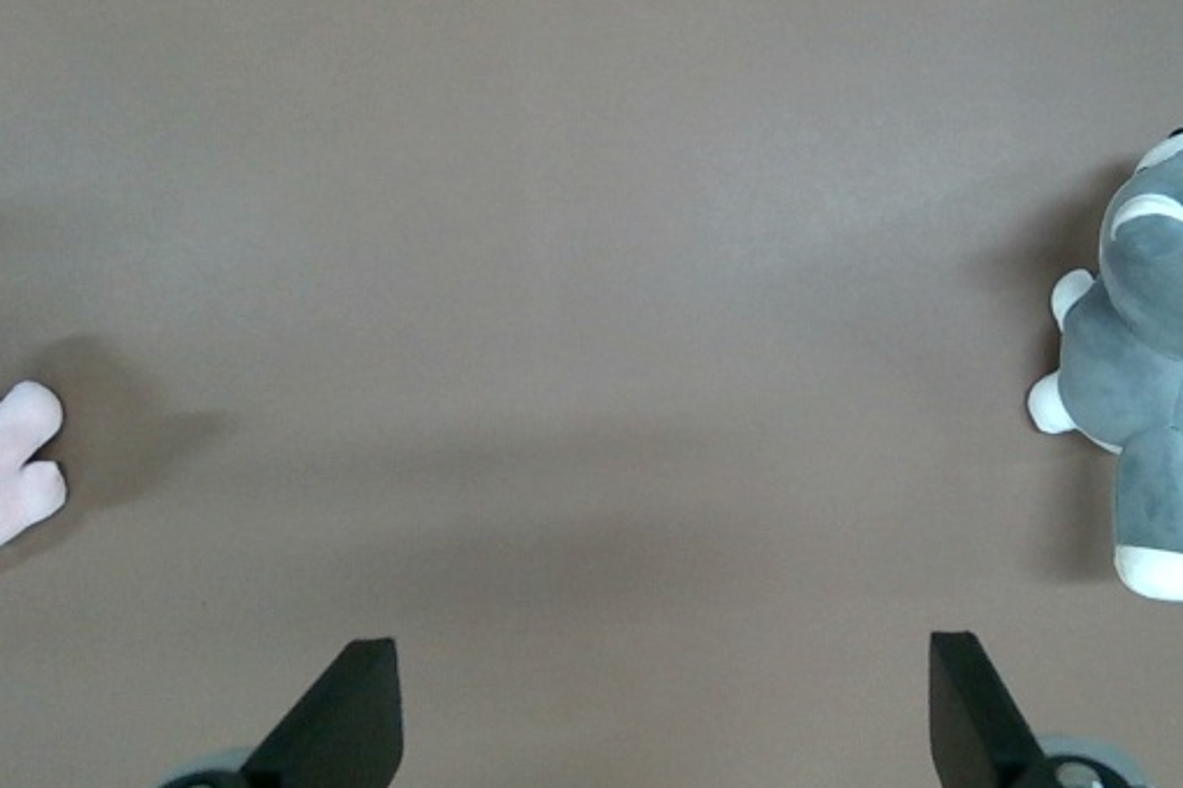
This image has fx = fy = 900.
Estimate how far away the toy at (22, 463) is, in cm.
59.8
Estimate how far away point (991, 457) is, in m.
0.620
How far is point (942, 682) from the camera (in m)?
0.140
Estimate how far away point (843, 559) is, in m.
0.623
